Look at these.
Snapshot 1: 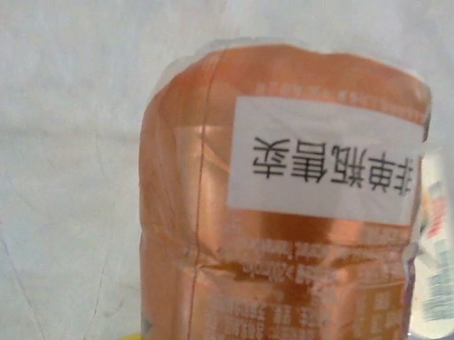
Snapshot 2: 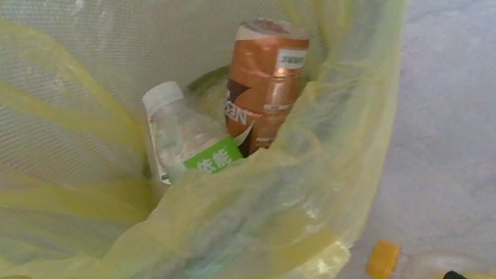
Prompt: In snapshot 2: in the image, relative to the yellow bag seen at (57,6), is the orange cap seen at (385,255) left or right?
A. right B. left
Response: A

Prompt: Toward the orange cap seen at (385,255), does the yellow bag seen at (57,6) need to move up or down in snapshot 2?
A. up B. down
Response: B

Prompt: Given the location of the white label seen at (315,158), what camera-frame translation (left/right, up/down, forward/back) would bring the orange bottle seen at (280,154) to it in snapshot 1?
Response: right: 5 mm, down: 1 mm and back: 0 mm

